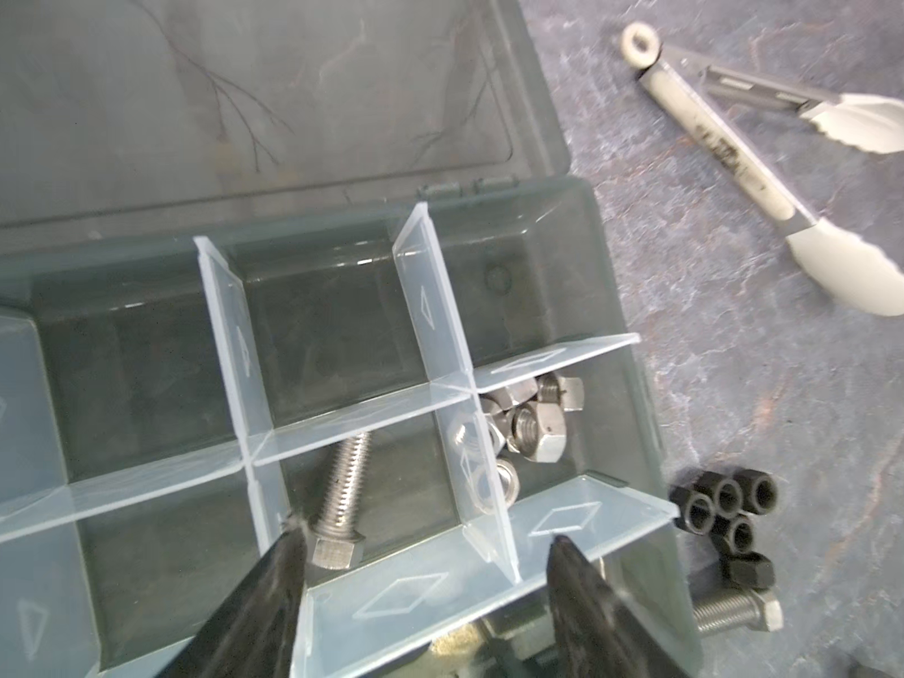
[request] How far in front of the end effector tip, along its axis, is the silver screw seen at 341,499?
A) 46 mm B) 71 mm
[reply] A)
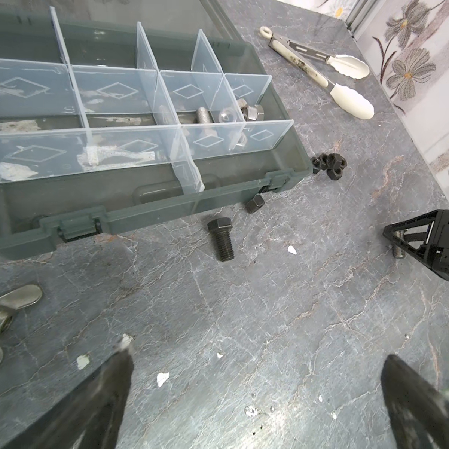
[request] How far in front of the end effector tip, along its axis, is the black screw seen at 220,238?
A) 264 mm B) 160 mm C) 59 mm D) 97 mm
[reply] B)
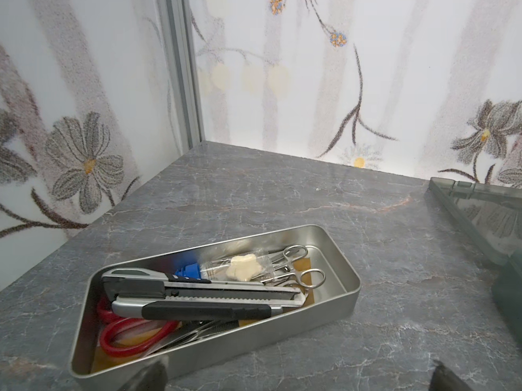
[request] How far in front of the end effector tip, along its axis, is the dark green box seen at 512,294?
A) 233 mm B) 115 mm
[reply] B)
